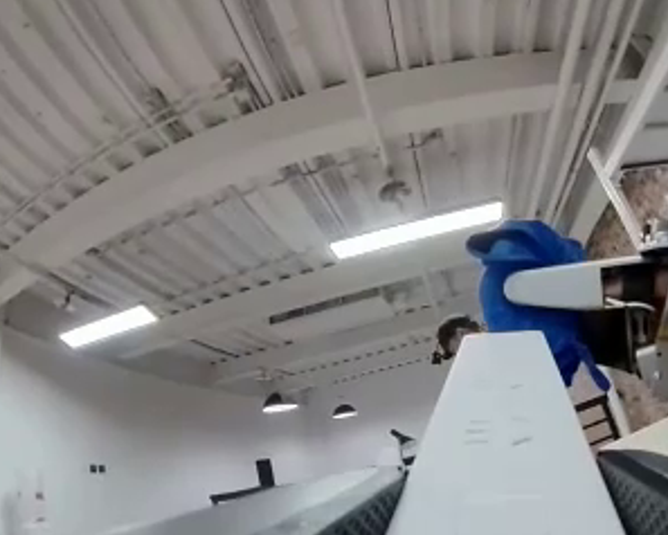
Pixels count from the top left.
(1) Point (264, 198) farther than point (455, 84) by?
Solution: It's 1.04 m farther away.
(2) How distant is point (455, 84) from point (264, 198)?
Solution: 1.55 m
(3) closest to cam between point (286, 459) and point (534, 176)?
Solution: Point (534, 176) is closer.
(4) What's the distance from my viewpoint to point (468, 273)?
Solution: Looks like 3.50 m.
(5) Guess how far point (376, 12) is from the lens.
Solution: Around 1.53 m.
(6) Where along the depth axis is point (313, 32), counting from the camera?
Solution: 1.62 m, roughly.
